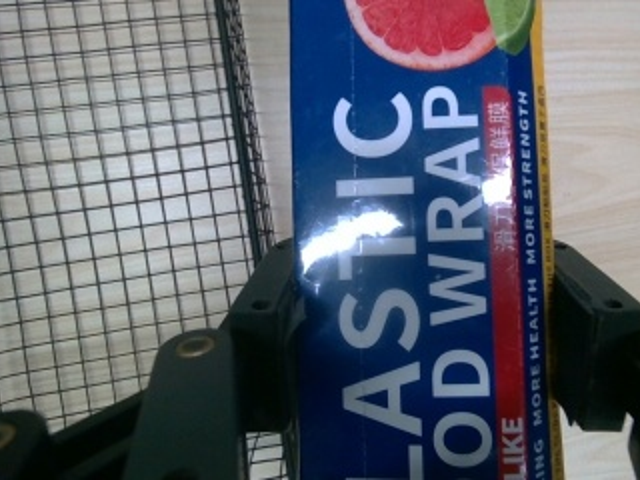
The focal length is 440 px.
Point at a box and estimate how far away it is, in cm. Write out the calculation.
Position in the image: (425, 241)
Endpoints: (296, 242), (550, 236)
Size in pixels = sqrt((550 - 296)^2 + (242 - 236)^2) = 254 px
Actual size ≈ 4.7 cm
Distance = focal length * actual size / size in pixels = 440 * 4.7 / 254 = 8.1 cm
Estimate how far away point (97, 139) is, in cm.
22.3
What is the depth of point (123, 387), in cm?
23.0
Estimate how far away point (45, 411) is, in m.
0.224
